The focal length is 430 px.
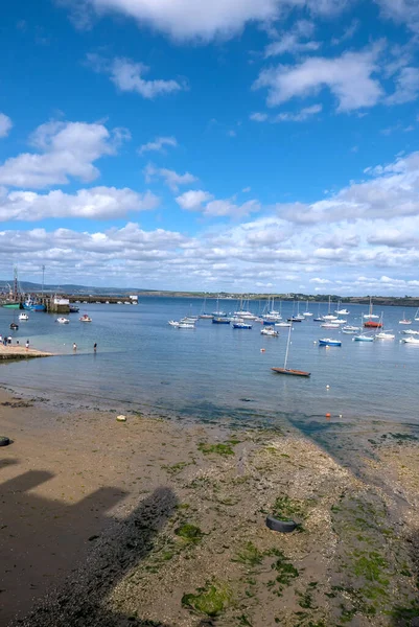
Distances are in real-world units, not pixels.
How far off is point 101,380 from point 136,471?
21.7m

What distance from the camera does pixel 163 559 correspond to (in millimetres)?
12125

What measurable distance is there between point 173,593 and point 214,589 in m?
1.05

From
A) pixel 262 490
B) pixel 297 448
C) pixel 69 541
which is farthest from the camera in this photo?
pixel 297 448

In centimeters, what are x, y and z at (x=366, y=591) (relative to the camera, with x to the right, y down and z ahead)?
(417, 741, 1145)

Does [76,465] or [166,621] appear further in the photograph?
[76,465]

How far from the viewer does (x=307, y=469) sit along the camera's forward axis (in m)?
19.6

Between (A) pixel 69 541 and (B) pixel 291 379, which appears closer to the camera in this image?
(A) pixel 69 541

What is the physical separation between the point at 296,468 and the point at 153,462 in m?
6.52

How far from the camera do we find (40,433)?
22.8m

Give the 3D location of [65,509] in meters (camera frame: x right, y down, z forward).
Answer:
(-4.86, 6.60, 14.51)

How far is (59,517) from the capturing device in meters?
13.9

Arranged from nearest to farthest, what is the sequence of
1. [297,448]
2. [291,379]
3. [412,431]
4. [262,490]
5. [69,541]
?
1. [69,541]
2. [262,490]
3. [297,448]
4. [412,431]
5. [291,379]

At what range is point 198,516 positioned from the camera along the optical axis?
14656 mm

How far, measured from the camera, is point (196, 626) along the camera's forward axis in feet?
32.0

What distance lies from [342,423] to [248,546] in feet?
56.4

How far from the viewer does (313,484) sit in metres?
17.9

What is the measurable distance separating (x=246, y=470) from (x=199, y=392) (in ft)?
55.5

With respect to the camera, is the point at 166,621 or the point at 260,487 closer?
the point at 166,621

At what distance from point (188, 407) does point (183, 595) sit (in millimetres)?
20114

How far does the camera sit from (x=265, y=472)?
1895 centimetres

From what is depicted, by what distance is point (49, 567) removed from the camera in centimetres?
1143

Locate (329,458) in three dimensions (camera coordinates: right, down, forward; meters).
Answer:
(5.97, 7.19, 21.41)
